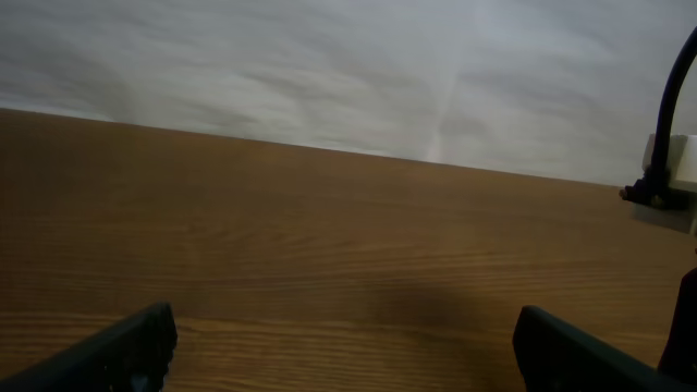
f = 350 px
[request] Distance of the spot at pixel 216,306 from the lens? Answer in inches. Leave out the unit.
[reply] 12.0
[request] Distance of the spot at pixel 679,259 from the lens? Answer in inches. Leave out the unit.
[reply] 20.4
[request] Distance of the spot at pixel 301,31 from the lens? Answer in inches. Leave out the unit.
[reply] 20.3
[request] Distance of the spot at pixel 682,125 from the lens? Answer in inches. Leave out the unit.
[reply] 26.0
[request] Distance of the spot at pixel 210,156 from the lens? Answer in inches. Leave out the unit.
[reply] 20.9
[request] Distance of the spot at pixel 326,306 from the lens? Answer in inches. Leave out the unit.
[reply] 12.9
